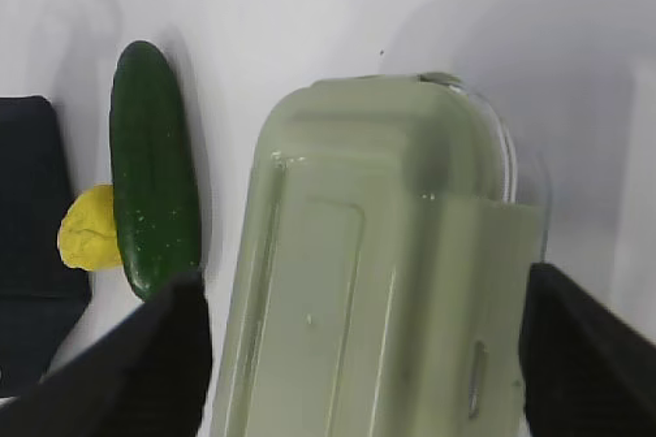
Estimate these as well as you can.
<question>To retreat from the cucumber at 154,186, should a gripper at the image's centre head left or right in the picture?</question>
<answer>Right</answer>
<question>With the camera's leftward direction counted as positive, is the sideways correction the gripper needs to line up with the cucumber at 154,186 negative or positive?</question>
<answer>Positive</answer>
